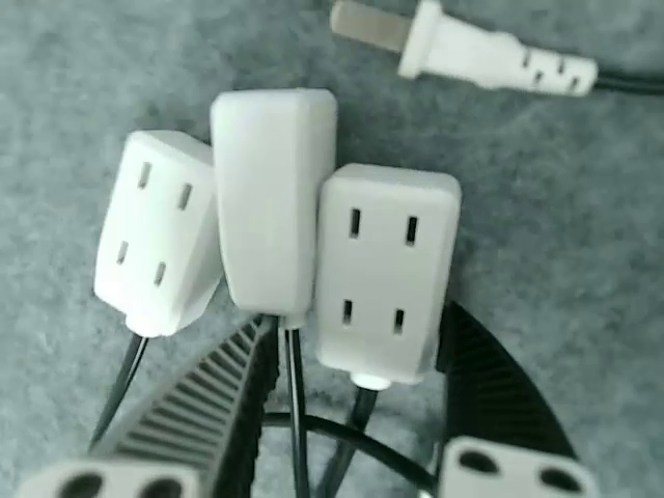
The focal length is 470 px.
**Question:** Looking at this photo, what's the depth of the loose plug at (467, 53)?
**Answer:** That's 12.1 cm.

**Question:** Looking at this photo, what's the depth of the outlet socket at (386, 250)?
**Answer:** That's 11.7 cm.

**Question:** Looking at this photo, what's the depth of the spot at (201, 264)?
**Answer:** That's 14.1 cm.

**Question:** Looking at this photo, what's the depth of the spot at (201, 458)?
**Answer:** That's 7.9 cm.

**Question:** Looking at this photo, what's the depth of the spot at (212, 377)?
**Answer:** That's 9.8 cm.

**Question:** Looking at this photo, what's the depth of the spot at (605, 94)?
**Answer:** That's 12.4 cm.

